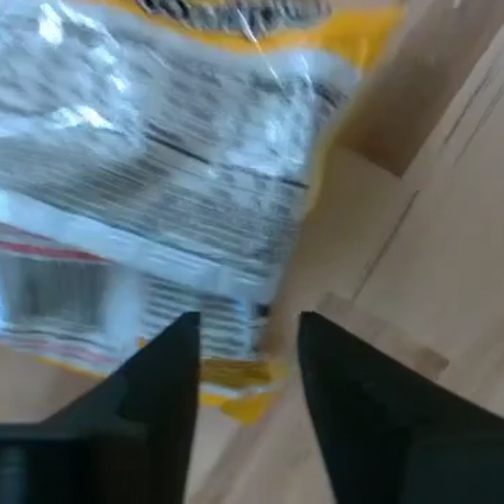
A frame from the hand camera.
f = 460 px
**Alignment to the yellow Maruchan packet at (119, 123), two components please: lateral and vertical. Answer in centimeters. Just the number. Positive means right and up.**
[-3.1, +4.9]

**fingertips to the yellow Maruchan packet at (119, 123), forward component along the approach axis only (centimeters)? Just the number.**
0.6

